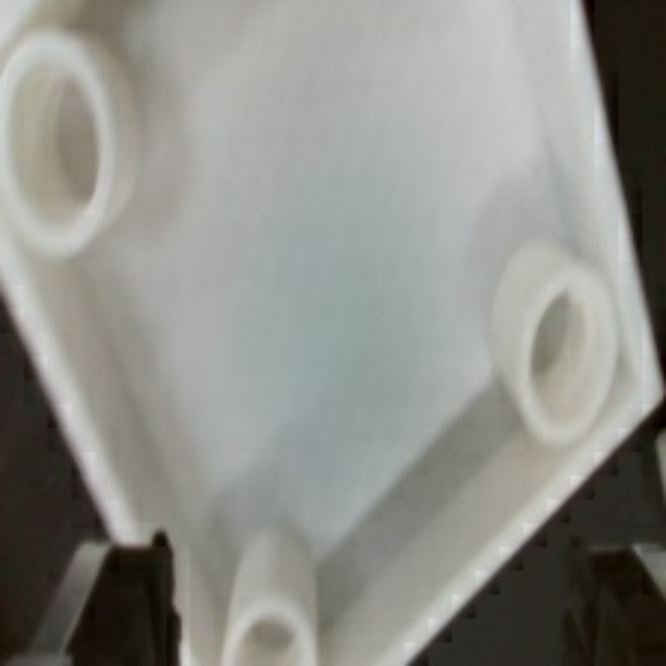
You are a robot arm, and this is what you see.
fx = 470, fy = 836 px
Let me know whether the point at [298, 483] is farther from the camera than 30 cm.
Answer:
no
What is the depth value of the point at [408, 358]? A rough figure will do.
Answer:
18 cm
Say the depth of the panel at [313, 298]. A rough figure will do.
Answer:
17 cm
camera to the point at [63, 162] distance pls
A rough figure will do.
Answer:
16 cm
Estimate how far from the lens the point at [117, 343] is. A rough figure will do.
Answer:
17 cm
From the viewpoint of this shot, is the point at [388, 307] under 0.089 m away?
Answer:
no
